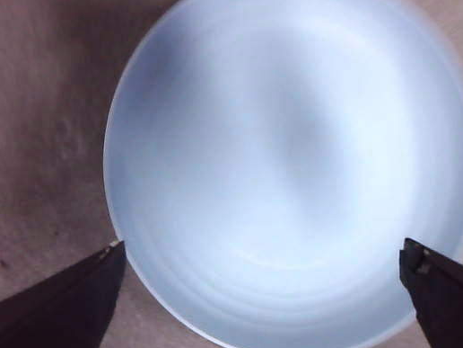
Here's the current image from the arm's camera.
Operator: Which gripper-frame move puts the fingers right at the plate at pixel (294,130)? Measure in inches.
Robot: Right by 0.7 inches, up by 0.5 inches and forward by 4.2 inches.
